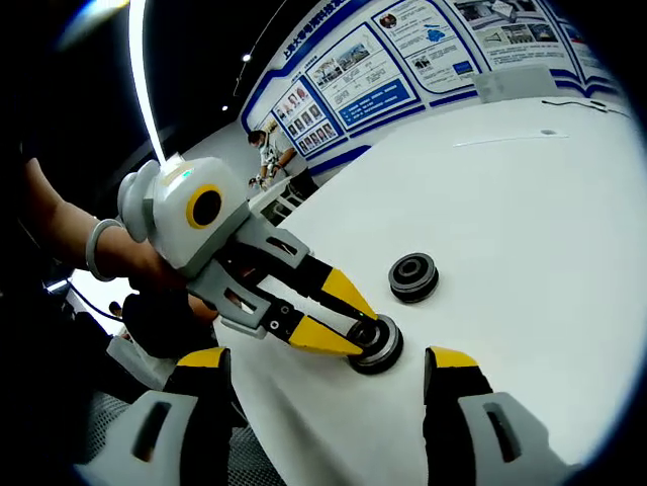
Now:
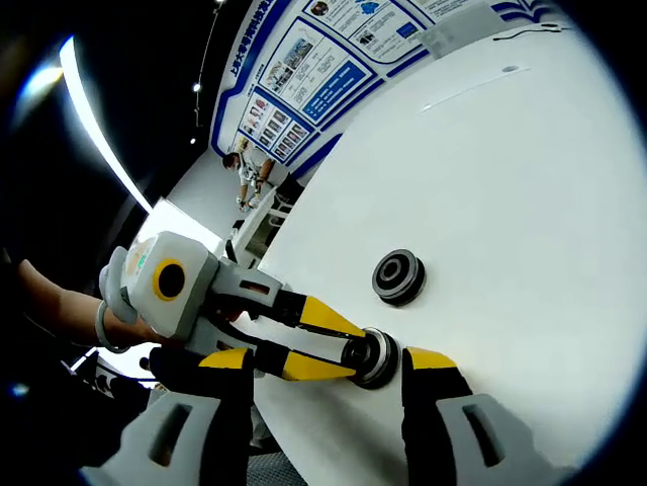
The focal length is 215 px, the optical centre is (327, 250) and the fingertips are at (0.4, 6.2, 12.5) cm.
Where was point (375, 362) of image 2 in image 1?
[381, 347]
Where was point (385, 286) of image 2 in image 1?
[401, 280]
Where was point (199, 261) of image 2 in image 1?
[237, 201]
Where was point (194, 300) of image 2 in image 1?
[216, 239]
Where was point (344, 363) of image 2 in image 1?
[351, 341]
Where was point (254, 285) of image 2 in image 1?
[281, 243]
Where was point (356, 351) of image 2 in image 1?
[364, 333]
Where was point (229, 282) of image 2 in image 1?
[256, 235]
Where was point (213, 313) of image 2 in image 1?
[226, 261]
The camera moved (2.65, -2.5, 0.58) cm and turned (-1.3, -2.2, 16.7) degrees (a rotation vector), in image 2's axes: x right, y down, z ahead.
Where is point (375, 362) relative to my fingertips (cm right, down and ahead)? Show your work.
Same point in image 1: (381, 347)
Lens distortion: too large to triangulate
Depth by eye: about 12.1 cm
Right of the camera: about 3.0 cm
Down from the camera: about 7.1 cm
From the fingertips = (right, down, depth) - fingertips = (3.0, 7.1, 12.1) - (0.4, 6.2, 12.5) = (2.6, 0.9, -0.4) cm
If I closed now, would that point be between the fingertips? maybe
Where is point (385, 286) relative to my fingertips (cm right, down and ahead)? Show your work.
Same point in image 1: (401, 280)
Lens distortion: small
With the camera's turn undone = (401, 280) rotated by (1.3, 2.2, -16.7) degrees = (415, 252)
Parallax in y = 252 - 286 = -34 px
Pixels from centre = 252 - 250 = 2 px
Depth = (focal length * move down - pixels from centre * move ahead) / parallax = (215 * (-2.5) - 2 * 0.58) / (-34) = (-537.5 - 1.16) / (-34) = -538.66 / (-34) = 15.8 cm
Right of the camera: about 4.5 cm
Down from the camera: about 2.7 cm
From the fingertips = (right, down, depth) - fingertips = (4.5, 2.7, 15.8) - (0.4, 6.2, 12.5) = (4.1, -3.5, 3.3) cm
If I closed now, would that point be between the fingertips? no
